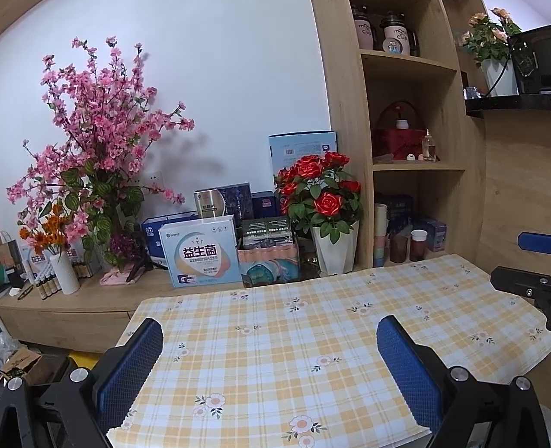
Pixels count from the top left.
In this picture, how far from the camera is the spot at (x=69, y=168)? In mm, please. 770 millimetres
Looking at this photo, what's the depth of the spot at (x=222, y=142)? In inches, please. 42.9 inches
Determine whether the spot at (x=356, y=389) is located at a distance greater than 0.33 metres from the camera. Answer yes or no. yes
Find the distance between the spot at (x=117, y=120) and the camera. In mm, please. 806 millimetres
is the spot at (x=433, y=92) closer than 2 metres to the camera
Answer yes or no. yes
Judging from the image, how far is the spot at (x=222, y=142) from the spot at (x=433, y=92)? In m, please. 0.931 metres
